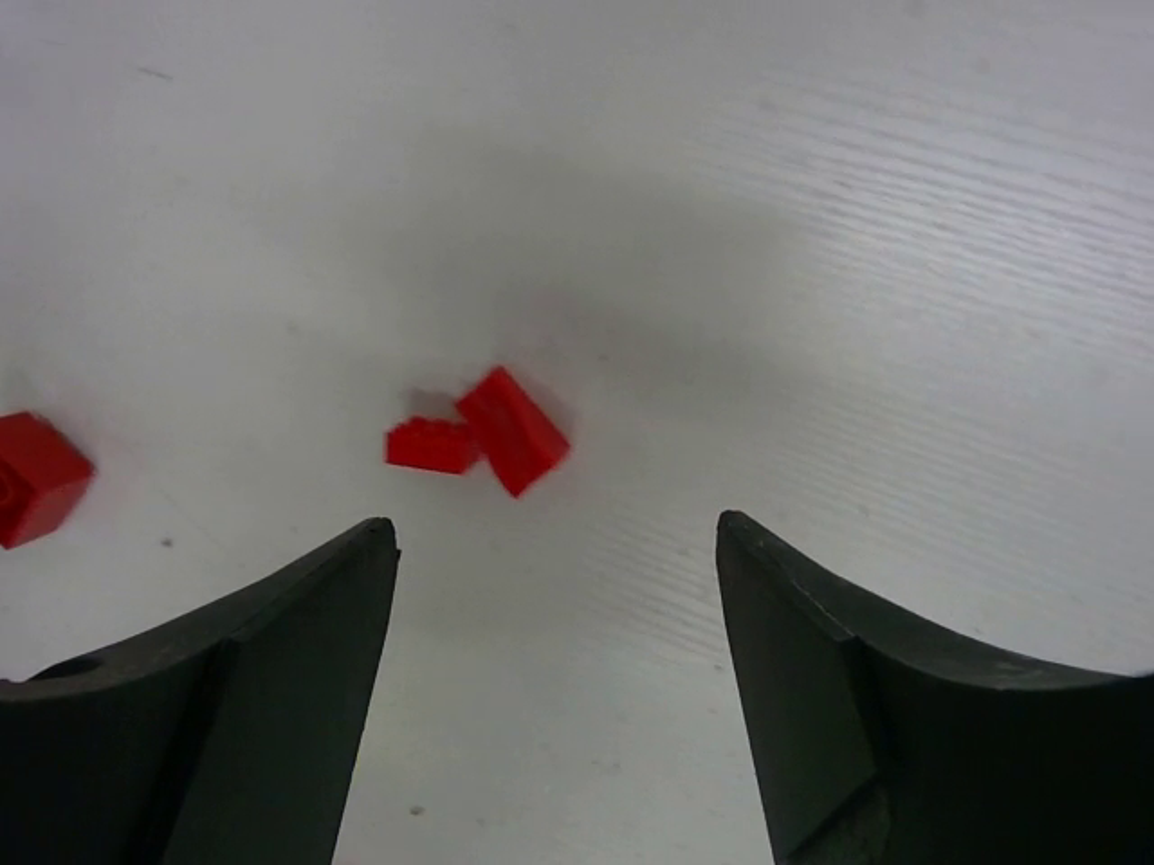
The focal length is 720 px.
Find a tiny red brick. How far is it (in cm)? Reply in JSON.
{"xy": [45, 476], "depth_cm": 23.0}
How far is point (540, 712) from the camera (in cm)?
23.0
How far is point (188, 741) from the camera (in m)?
0.072
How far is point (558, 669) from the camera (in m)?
0.224
